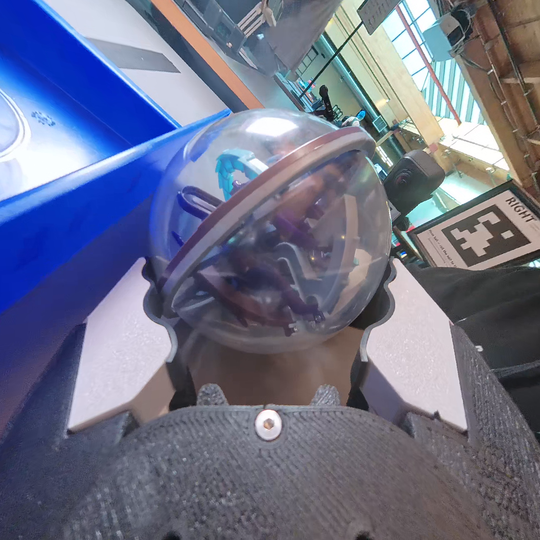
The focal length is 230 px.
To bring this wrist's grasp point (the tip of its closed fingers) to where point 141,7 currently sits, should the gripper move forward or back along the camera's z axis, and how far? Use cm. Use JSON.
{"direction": "forward", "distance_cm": 59.9}

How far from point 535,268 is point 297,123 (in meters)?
0.41

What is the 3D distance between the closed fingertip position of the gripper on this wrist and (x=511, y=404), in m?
0.12

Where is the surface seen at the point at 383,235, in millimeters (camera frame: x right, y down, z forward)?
(58, -18, 117)

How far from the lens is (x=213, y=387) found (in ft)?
0.20

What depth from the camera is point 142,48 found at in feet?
1.36

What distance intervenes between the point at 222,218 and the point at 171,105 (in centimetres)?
40.6

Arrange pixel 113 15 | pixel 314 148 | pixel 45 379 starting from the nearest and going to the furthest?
1. pixel 45 379
2. pixel 314 148
3. pixel 113 15

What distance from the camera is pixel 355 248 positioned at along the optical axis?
11.0cm

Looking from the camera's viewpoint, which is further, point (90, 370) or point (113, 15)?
point (113, 15)

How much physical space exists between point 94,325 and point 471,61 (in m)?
6.03

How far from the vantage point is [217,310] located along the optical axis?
4.28 inches

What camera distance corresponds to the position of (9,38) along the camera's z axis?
200 millimetres

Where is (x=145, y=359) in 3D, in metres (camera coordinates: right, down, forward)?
(-0.037, 0.027, 0.068)

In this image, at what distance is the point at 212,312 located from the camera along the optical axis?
110 millimetres

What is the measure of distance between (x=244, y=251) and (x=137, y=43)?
56.3cm

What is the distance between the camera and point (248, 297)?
10.5 cm

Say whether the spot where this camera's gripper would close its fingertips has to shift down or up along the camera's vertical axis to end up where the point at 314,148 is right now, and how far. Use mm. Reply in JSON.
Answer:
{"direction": "up", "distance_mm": 33}

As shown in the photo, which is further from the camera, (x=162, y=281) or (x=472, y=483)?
(x=162, y=281)

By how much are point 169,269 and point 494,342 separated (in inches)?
14.54

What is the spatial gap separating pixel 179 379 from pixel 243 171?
8.6 centimetres

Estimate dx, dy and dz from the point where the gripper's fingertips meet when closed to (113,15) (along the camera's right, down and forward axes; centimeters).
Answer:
(-28.1, -44.5, 25.5)

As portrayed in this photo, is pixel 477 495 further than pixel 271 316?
No

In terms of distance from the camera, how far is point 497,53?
3.66 meters

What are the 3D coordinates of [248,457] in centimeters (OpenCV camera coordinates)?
(-0.4, 3.8, 4.5)

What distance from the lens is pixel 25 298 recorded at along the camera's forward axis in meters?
0.12

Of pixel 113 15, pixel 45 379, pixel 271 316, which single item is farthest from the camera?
pixel 113 15
